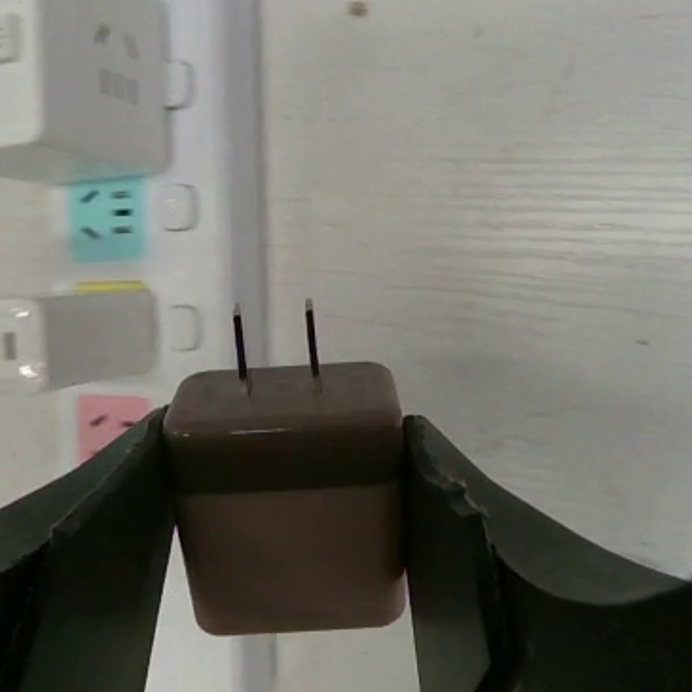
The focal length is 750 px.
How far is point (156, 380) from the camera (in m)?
0.266
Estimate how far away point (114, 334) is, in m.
0.243
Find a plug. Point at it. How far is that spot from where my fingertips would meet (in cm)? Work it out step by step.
Where the fingertips would meet: pixel (291, 431), depth ≈ 14.9 cm
Plug: pixel (287, 452), depth ≈ 12.2 cm
Forward = object depth - fingertip depth = 12.2 - 14.9 = -2.7 cm
Right of the fingertips ≈ 0.0 cm
Down from the fingertips ≈ 0.0 cm
Total distance = √(forward² + right² + down²) = √((-2.7)² + 0.0² + 0.0²) = 2.7 cm
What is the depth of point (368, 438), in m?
0.122
